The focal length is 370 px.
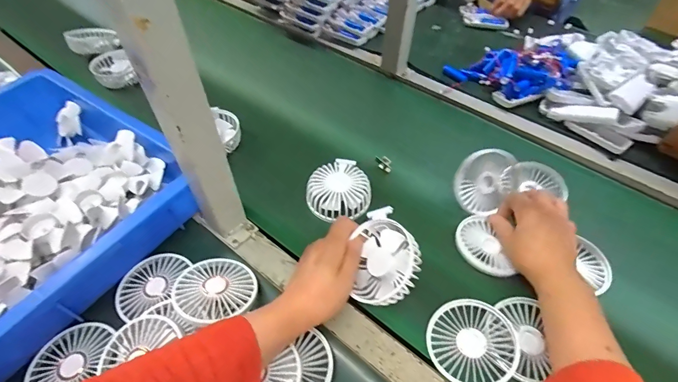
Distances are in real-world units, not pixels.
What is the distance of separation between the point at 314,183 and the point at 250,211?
15.7cm

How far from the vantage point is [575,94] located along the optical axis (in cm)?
60.9

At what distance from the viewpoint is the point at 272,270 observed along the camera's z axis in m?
0.449

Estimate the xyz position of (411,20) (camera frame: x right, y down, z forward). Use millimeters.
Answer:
(124, -292, 634)

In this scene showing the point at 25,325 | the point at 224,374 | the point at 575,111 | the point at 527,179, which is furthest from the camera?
the point at 575,111

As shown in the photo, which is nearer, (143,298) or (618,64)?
(143,298)

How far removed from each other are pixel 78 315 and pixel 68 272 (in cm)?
7.1

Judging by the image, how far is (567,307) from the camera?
1.143 ft

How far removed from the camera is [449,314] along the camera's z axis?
1.359 feet

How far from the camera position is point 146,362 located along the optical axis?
0.977ft

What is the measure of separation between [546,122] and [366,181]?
0.332 meters

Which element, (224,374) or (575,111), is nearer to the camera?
(224,374)

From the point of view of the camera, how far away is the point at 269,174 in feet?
1.931

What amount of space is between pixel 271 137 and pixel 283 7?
1.225ft

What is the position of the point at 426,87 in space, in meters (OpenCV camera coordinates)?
(0.160, -0.189, 0.676)

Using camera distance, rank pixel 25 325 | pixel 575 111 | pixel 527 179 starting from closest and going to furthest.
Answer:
pixel 25 325, pixel 527 179, pixel 575 111

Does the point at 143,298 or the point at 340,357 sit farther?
the point at 143,298

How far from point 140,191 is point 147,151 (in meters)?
0.073

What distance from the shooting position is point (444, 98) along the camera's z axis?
65.8 centimetres

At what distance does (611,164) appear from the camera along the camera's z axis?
22.07 inches

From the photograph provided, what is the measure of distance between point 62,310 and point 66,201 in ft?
0.416

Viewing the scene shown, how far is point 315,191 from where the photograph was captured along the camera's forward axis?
1.631 ft

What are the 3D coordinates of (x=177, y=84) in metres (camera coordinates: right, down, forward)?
(-0.138, -0.091, 0.315)
